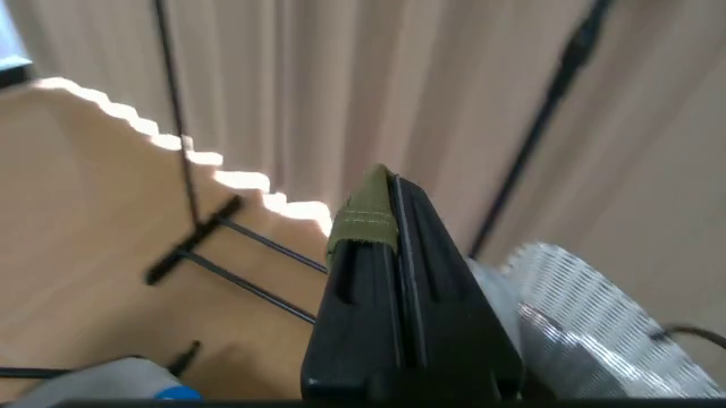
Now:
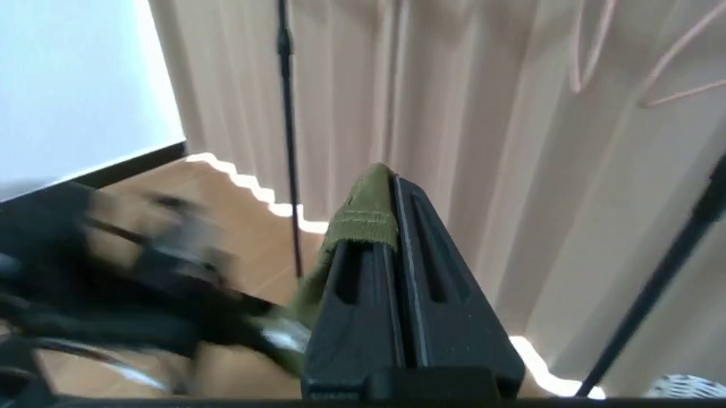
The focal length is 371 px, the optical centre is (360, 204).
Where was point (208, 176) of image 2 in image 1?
[69, 105]
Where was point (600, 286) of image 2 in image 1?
[481, 188]
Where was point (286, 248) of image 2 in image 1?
[177, 182]
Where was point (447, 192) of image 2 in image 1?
[344, 107]
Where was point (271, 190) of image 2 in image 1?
[153, 122]
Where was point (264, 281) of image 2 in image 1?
[155, 217]
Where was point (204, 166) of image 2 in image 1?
[62, 93]
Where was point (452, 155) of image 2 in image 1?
[346, 68]
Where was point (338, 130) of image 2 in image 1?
[224, 43]
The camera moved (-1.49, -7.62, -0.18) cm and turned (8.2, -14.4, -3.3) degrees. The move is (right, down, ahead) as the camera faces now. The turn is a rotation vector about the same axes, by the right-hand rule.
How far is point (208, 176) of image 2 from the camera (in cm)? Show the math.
In image 1: (69, 105)
Lens distortion: small
Without the rotation = (69, 105) rotated by (-8.2, 14.4, 3.3) degrees = (206, 159)
Disparity in y = 159 − 176 = -17 px
Pixels from centre = 159 − 204 = -45 px
Depth = (focal length × move down − pixels from centre × move ahead) ÷ disparity = (371 × (-7.62) − (-45) × (-0.18)) ÷ (-17) = (-2827.02 − 8.1) ÷ (-17) = -2835.12 ÷ (-17) = 166.8 cm
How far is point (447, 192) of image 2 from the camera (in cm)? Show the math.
In image 1: (344, 107)
Lens distortion: small
Without the rotation = (344, 107) rotated by (-8.2, 14.4, 3.3) degrees = (442, 163)
Disparity in y = 163 − 192 = -29 px
Pixels from centre = 163 − 204 = -41 px
Depth = (focal length × move down − pixels from centre × move ahead) ÷ disparity = (371 × (-7.62) − (-41) × (-0.18)) ÷ (-29) = (-2827.02 − 7.38) ÷ (-29) = -2834.4 ÷ (-29) = 97.7 cm
